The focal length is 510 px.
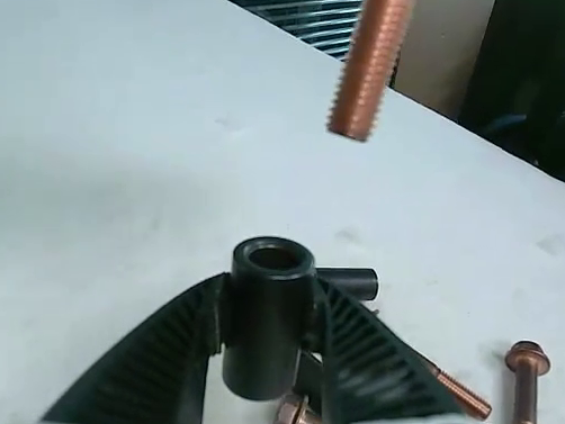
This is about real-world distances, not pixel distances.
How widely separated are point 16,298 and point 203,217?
11.1 cm

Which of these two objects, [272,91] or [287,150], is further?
[272,91]

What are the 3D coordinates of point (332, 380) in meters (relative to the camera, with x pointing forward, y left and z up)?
(0.093, -0.009, -0.030)

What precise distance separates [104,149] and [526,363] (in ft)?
0.931

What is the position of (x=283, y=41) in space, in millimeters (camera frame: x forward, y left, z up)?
(563, -1, 190)

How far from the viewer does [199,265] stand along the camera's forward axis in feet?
0.917

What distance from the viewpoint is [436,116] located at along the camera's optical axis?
1.576 feet

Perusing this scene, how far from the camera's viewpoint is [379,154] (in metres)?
0.409

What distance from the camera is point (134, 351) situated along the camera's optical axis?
9.7 cm

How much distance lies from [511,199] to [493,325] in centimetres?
13.9

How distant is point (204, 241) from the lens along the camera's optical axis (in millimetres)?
296

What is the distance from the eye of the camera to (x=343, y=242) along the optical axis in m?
0.318

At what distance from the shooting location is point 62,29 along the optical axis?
48.6 cm

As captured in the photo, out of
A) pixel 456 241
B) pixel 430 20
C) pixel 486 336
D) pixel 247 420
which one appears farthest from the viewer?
pixel 430 20

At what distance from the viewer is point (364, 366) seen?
0.313ft

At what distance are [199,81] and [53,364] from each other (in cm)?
29.8

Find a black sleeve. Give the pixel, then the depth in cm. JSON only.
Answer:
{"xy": [270, 319], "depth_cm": 11.3}

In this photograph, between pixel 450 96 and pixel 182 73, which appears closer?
pixel 182 73
